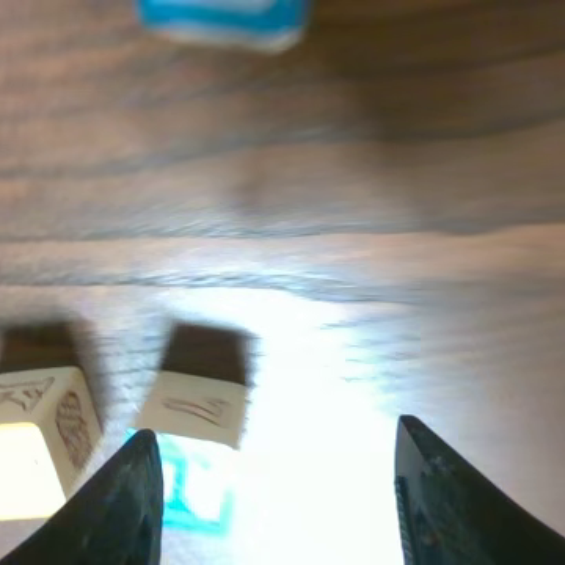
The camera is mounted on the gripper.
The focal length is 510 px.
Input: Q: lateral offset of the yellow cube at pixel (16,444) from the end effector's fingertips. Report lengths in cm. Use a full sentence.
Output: With respect to the gripper tips, the lateral displacement of the yellow cube at pixel (16,444) is 6.6 centimeters to the left.
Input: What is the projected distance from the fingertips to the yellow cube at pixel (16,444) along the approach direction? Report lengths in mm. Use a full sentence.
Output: Looking down the gripper's axis, the fingertips are behind the yellow cube at pixel (16,444) by 32 millimeters.
